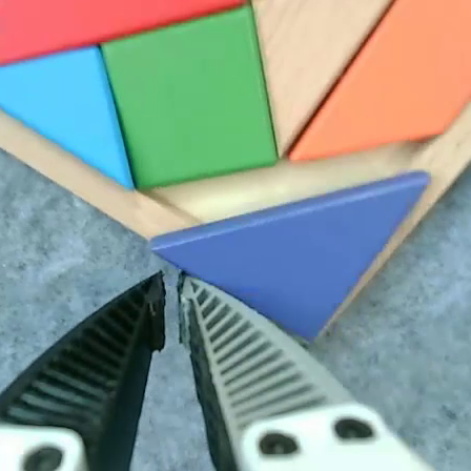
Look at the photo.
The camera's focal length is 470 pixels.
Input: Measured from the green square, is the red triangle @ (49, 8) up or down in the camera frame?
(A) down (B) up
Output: B
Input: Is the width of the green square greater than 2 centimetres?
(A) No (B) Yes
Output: B
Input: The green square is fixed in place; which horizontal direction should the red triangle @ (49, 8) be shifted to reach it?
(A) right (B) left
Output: A
